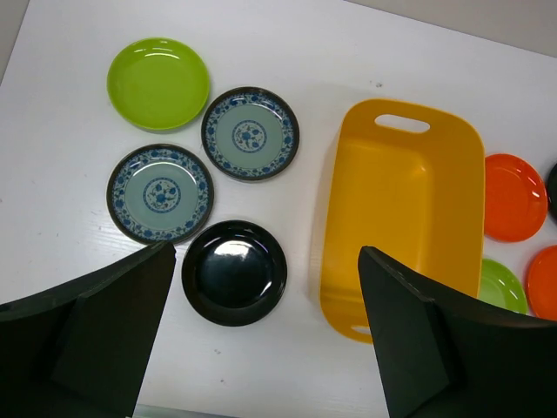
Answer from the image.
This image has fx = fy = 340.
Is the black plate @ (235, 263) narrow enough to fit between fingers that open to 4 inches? no
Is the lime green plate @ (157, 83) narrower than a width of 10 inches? yes
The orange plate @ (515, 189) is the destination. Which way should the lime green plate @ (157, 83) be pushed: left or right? right
